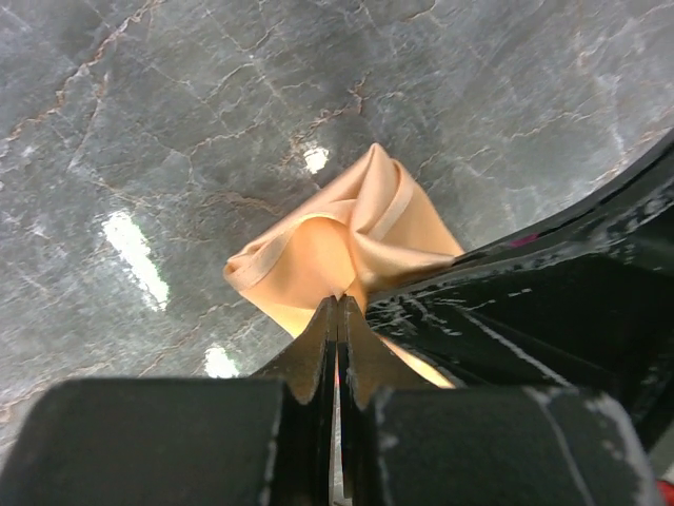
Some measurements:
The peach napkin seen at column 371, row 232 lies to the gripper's right.
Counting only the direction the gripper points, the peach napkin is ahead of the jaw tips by 1.7 cm.
